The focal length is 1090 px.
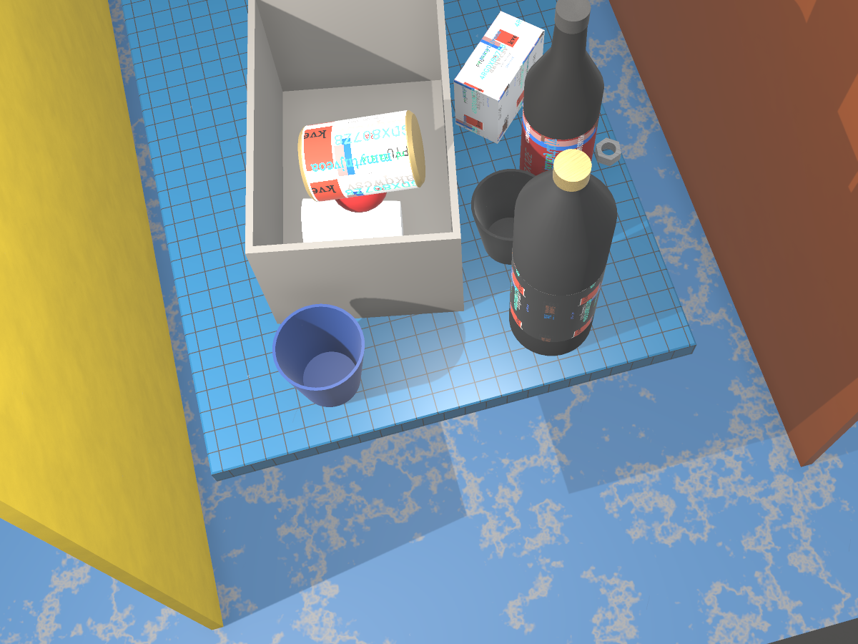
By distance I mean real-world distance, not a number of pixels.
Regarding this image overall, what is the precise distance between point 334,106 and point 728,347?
3.294 feet

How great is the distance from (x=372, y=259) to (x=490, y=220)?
20.1cm

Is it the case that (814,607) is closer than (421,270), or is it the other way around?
(421,270)

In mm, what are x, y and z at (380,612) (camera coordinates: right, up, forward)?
(-82, -485, 1815)

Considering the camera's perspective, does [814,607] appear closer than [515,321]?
No

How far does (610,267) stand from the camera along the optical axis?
116.9 cm

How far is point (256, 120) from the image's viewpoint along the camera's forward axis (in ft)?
3.526

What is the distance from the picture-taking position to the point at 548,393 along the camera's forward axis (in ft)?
6.392

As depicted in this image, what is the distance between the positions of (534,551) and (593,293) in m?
0.925

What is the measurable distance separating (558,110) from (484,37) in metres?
0.209

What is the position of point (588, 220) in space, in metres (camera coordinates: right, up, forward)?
(0.132, 0.084, 0.899)

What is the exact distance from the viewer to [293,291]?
1089 mm

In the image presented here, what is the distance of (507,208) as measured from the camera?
1.180 m

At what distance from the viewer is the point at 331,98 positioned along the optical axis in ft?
4.152

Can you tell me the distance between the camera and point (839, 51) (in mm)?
1368

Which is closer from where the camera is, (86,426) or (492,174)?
(492,174)

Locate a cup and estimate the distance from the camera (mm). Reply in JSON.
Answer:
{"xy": [320, 353], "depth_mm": 1142}

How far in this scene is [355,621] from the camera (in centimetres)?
181.2
